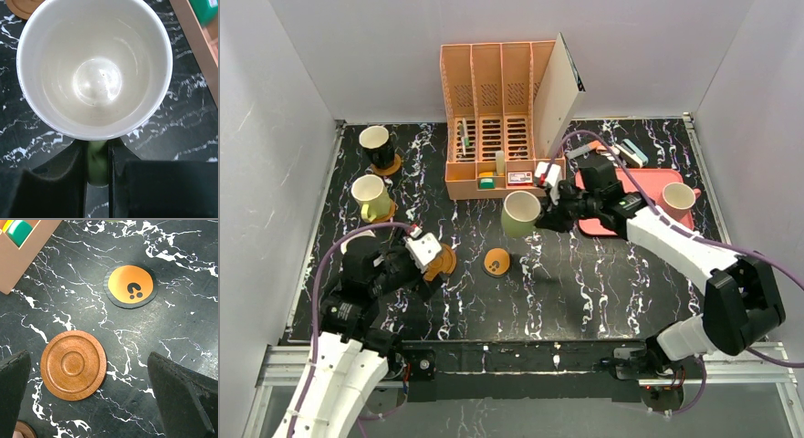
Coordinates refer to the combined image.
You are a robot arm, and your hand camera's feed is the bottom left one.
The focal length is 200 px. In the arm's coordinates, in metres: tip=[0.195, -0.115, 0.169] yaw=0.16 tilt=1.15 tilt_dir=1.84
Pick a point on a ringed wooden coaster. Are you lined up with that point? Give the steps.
Ringed wooden coaster: at (73, 364)
Where the gripper would land, going straight down: (114, 368)
Offset right in the image ~ -0.064 m
Offset up in the image ~ 0.007 m
Image right, in the arm's axes = (cos(yaw), sin(yaw)) = (cos(0.16), sin(0.16)) = (0.987, 0.159)
Image up, in the arm's axes = (-sin(yaw), cos(yaw)) = (-0.159, 0.987)
Move = offset right * image right + offset up * image up = -0.064 * (0.987, 0.159) + 0.007 * (-0.159, 0.987) = (-0.064, -0.003) m
New position = tip + move = (0.195, -0.115) + (-0.064, -0.003) = (0.131, -0.118) m
Distance to move = sqrt((-0.064)**2 + (-0.003)**2) = 0.064 m
Lined up (within 0.02 m)? 0.064 >= 0.02, so no
